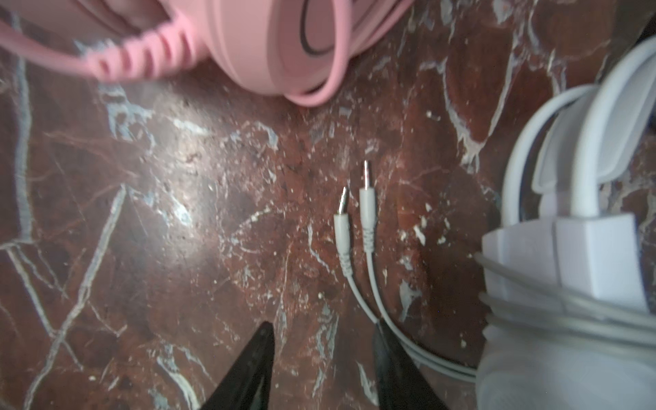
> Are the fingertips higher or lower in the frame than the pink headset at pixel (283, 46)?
lower
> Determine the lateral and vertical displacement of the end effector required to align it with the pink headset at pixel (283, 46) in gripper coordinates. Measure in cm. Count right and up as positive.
[-1, 9]
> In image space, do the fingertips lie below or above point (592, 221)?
below
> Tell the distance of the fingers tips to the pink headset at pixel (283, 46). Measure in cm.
10
